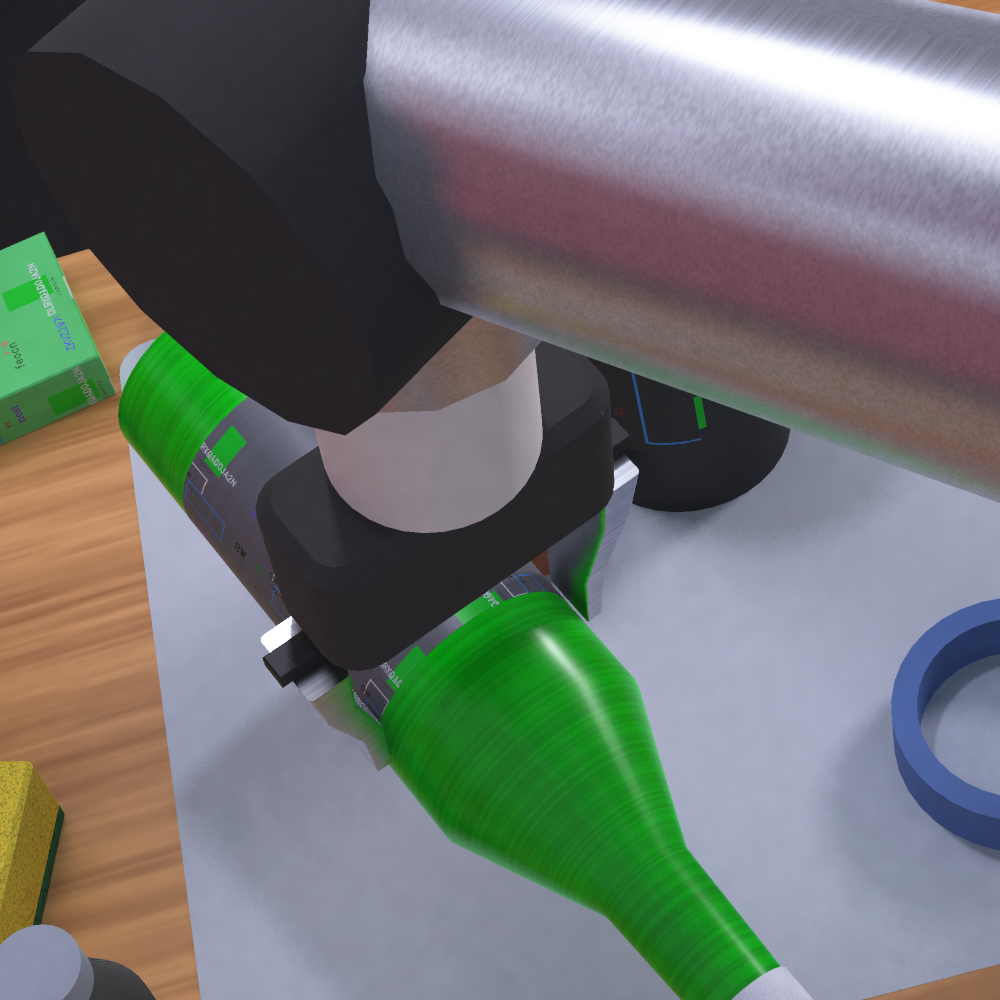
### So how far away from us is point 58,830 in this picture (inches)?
37.0 inches

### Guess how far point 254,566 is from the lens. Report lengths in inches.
30.3 inches

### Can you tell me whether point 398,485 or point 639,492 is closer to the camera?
point 398,485

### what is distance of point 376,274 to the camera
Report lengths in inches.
18.1 inches

